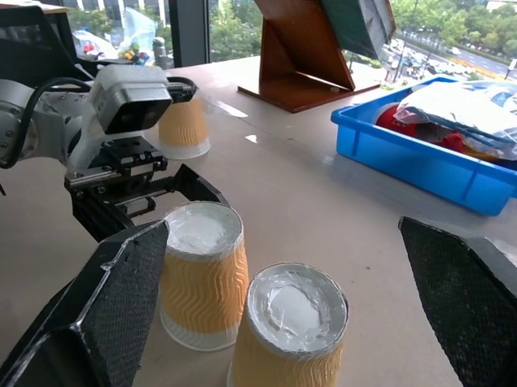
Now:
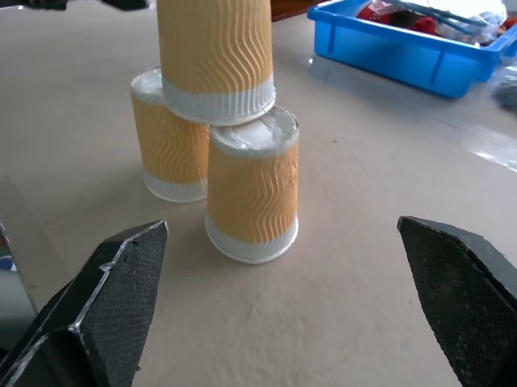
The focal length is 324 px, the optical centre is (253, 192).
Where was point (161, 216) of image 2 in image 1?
[177, 370]
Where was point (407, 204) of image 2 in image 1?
hidden
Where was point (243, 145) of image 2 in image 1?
[289, 339]
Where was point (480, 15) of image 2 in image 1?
[506, 131]
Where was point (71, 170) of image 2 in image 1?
hidden
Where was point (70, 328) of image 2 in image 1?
on the gripper
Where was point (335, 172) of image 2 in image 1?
[373, 314]
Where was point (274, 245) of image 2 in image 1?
out of view
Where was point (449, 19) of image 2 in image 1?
[475, 134]
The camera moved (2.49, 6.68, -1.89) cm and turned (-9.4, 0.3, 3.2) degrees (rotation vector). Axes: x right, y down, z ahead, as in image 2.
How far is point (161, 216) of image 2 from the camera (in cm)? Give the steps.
Same point in image 1: (177, 370)
Lens distortion: small
Corrected for the turn = (177, 370) rotated by (9.4, -0.3, -3.2) degrees = (189, 310)
Parallax in y = 310 - 216 = 94 px
Pixels from centre = 310 - 192 = 118 px
Depth = (focal length * move down - pixels from centre * move ahead) / parallax = (324 * 6.68 - 118 * (-1.89)) / 94 = (2164.32 - (-223.02)) / 94 = 2387.34 / 94 = 25.4 cm
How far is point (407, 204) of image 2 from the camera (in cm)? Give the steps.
Same point in image 1: hidden, so can't triangulate
Depth by eye: about 25.8 cm
